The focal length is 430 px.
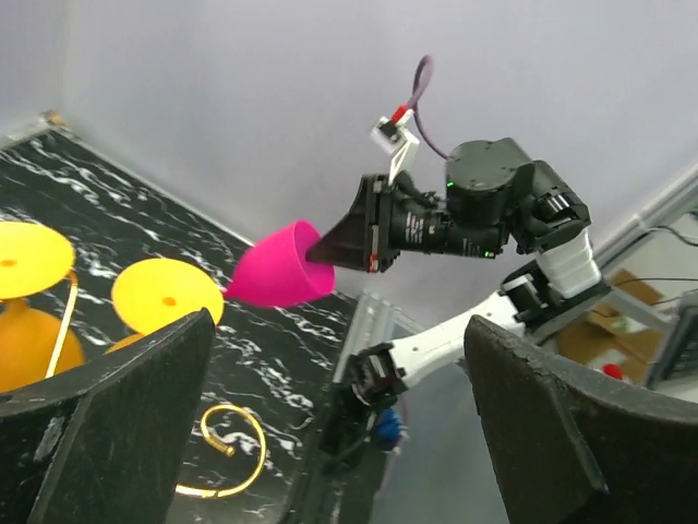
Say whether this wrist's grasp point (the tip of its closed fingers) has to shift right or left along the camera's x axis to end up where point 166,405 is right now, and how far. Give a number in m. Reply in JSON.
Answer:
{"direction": "left", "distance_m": 0.044}

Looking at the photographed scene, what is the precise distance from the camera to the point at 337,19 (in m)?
0.635

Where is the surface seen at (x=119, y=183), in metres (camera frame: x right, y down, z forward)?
(-0.430, -0.156, 0.821)

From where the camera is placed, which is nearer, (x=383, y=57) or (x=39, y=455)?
(x=39, y=455)

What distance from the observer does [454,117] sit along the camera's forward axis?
2.238 feet

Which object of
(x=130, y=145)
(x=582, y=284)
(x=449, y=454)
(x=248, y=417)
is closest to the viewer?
(x=582, y=284)

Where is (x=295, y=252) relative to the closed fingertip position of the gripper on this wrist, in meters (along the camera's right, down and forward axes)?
(-0.042, -0.030, 0.259)

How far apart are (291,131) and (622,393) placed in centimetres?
74.8

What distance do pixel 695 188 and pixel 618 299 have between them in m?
0.252

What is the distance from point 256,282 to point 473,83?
0.462 meters

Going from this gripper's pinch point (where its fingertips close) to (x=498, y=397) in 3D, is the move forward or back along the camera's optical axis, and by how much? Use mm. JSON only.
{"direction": "back", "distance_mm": 37}

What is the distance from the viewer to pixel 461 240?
0.410 m

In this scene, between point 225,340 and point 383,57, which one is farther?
point 225,340

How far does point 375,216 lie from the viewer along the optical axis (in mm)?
424

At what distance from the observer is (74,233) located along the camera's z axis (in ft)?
2.294

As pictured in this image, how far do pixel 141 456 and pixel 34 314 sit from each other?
28.5 centimetres

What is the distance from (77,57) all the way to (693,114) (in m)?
1.032

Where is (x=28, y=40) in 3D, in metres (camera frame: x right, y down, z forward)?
(-0.531, -0.380, 0.717)

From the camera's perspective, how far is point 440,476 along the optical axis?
723 mm

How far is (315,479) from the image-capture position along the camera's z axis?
2.026ft

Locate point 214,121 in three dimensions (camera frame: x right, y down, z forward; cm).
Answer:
(-23.6, -26.6, 79.1)

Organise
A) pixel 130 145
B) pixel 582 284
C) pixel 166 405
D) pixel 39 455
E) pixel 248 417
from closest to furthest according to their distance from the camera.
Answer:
pixel 39 455
pixel 166 405
pixel 582 284
pixel 248 417
pixel 130 145

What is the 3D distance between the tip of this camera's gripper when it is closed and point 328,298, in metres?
0.739

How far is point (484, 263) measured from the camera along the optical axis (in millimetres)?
838

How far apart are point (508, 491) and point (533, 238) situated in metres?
0.338

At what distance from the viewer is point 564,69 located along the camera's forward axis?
60.4 centimetres

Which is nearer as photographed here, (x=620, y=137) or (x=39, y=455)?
(x=39, y=455)
